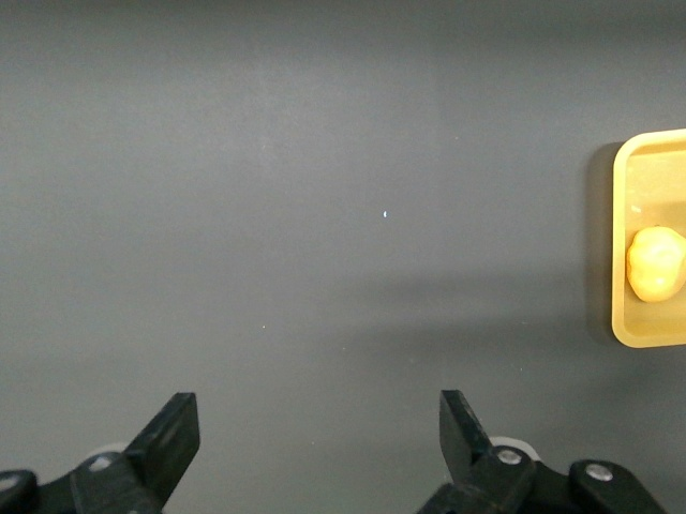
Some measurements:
**The potato at (x=655, y=263) is how far from the tray at (x=643, y=334)? Answer in mm. Just the number.**
103

**Figure out the depth difference between the tray at (x=643, y=334) and the closer surface at (x=146, y=472)
Answer in mm. Just the number.**
415

**How far is the surface at (x=344, y=40) from the surface at (x=259, y=247)? Answer in mm. Just the number.**
274

**depth of the potato at (x=655, y=263)
Answer in mm. Just the number.**
485

**What depth does the camera see the surface at (x=452, y=388) at? Answer in mm. Just the number.**
570

**How far is the surface at (x=344, y=40) from me, looking through this camera? Answer in mm. Just the number.**
492

